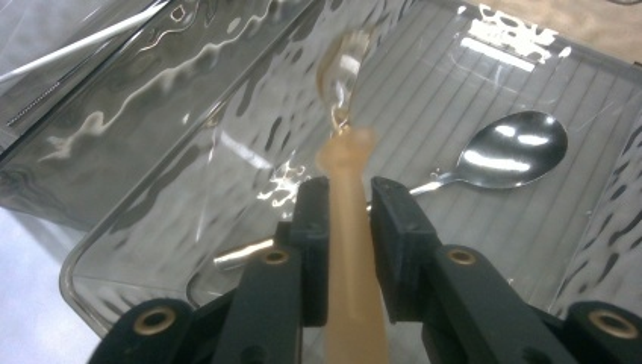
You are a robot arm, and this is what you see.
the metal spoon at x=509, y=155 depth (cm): 15.5
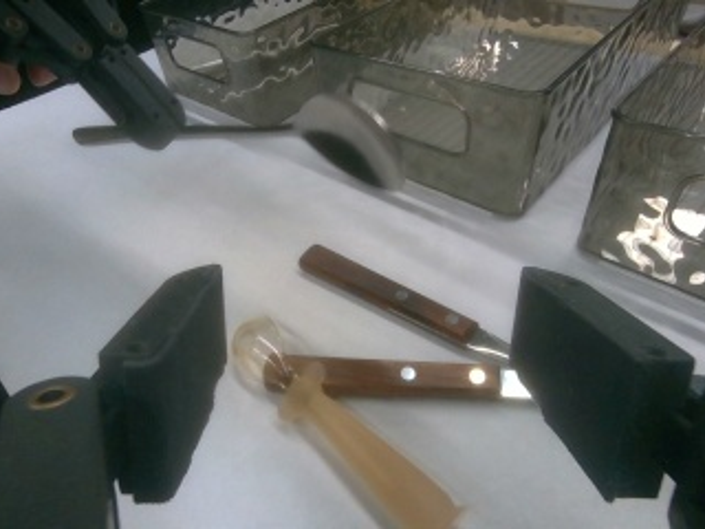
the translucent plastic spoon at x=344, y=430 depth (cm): 18.1
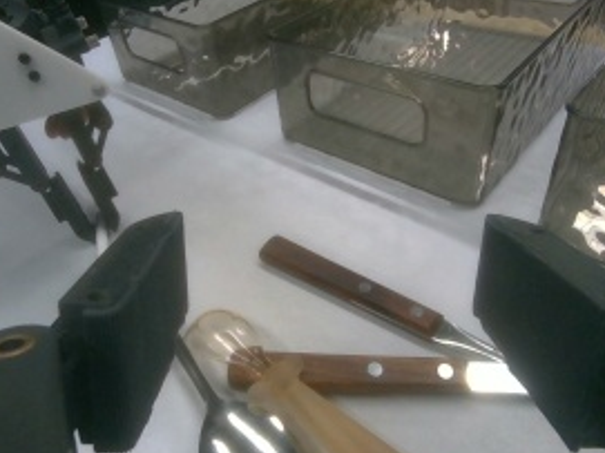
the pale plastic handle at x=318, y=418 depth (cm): 18.1
